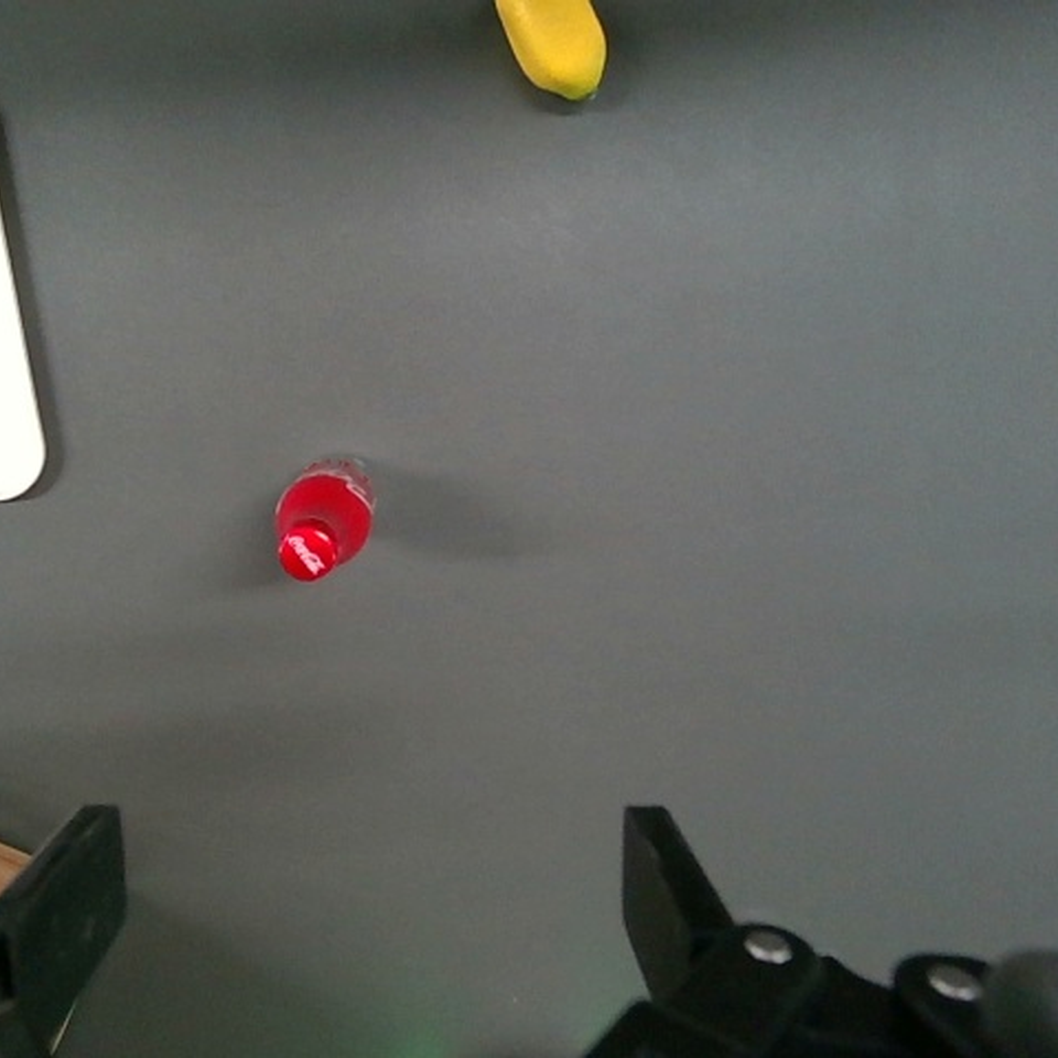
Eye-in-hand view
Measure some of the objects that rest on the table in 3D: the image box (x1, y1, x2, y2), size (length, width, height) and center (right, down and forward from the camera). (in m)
red bottle: [276, 456, 375, 582], [0.047, 0.043, 0.174], [-0.115, -0.016, 0.485] m

